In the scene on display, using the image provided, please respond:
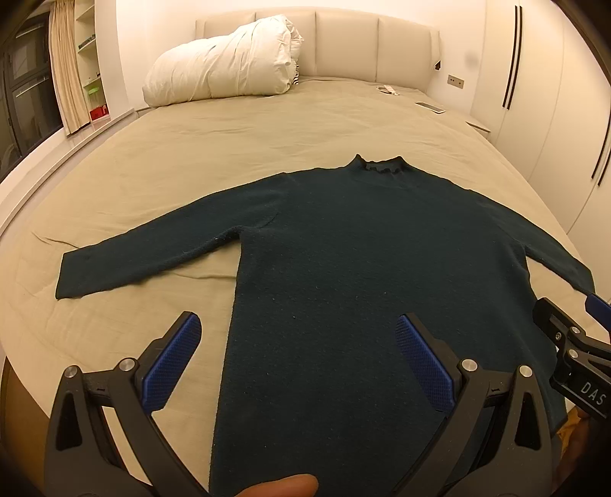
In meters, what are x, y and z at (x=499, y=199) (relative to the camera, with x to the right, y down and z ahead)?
(0.474, -0.114, 0.405)

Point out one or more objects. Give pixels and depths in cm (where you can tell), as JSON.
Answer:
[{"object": "beige bed", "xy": [190, 153], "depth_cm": 59.4}, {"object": "rolled white duvet", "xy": [225, 68], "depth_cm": 88.6}, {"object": "dark teal long-sleeved sweater", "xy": [362, 248]}]

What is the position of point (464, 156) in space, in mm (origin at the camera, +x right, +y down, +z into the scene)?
(500, -274, 554)

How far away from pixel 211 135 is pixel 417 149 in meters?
0.634

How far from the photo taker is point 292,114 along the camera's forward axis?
0.786 m

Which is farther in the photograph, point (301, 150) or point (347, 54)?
point (347, 54)

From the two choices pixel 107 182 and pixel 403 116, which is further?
pixel 403 116

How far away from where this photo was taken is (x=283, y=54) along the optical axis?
2.978 ft

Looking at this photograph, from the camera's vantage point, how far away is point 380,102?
3.032 ft

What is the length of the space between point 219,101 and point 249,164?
2.676ft

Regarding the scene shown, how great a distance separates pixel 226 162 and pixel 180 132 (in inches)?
15.91

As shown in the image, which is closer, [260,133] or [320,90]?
[260,133]

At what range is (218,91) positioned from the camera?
0.984m

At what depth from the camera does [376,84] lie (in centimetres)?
130.8

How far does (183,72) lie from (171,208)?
1.062m

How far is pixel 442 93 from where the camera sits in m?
1.481

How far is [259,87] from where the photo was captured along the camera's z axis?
97.7cm

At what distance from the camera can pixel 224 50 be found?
0.848 metres
